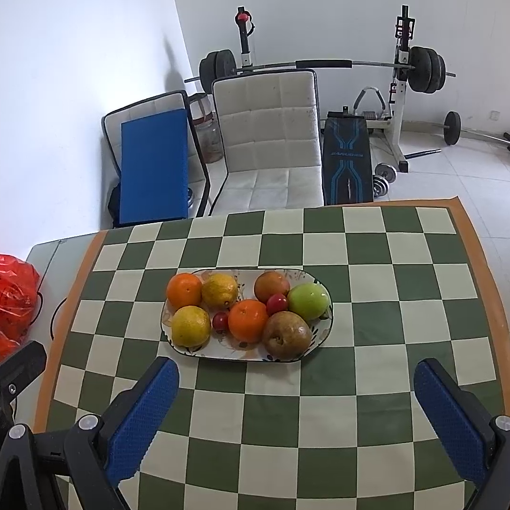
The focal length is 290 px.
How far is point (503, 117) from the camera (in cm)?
178.2
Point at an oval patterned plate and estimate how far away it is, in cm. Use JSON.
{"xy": [221, 345], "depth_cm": 42.7}
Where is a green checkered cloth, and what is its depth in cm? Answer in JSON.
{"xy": [316, 463], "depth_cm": 33.1}
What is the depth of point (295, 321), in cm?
37.7
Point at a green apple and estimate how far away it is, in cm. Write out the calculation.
Position in the image: (309, 300)
Endpoints: (288, 307), (328, 296)
Size in the image = sqrt((328 - 288)^2 + (307 - 296)^2) = 41 px
Actual size: about 5.8 cm
Depth = focal length * actual size / size in the image = 290 * 5.8 / 41 = 41.0 cm
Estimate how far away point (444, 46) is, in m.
1.397
